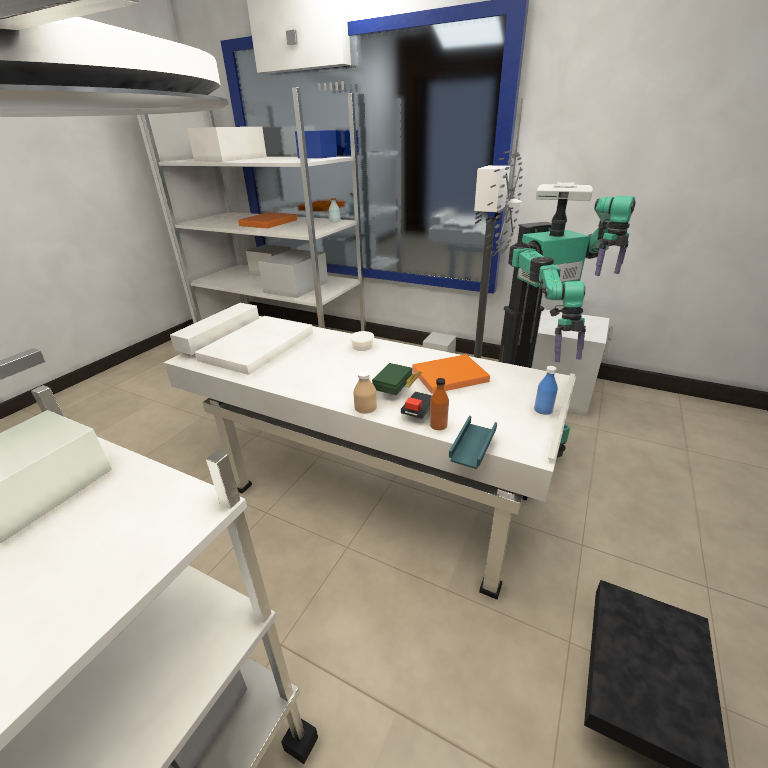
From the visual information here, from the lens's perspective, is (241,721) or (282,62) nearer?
(241,721)

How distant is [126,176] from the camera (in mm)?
3507

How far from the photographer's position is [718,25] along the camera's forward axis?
2.22 m

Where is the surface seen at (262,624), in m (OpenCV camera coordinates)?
(-0.286, 0.566, 1.002)

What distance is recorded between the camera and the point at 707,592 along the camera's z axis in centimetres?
180.3

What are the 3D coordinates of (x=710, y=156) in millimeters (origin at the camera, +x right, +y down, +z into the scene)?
(1898, -1322, 2474)

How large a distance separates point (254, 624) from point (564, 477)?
1.94m

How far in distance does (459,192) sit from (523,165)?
46.1 cm

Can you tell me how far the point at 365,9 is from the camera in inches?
114.75

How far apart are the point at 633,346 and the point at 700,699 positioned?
2.42 metres

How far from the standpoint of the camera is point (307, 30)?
2.98 m

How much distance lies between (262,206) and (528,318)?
9.408ft

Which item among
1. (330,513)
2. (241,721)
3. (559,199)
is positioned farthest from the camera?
(330,513)

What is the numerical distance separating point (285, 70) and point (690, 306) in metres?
3.37

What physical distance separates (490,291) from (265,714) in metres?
2.96

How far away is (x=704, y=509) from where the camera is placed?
218.8 cm

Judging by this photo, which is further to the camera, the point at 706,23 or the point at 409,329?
the point at 409,329

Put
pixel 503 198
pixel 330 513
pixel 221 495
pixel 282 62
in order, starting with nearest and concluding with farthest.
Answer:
pixel 221 495 < pixel 330 513 < pixel 503 198 < pixel 282 62

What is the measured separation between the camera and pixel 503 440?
5.007 ft

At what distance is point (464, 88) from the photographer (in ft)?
9.20

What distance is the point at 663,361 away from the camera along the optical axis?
3103 mm

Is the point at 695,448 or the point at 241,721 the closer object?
the point at 241,721

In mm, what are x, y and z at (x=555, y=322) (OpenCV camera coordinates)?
(1179, -423, 2926)
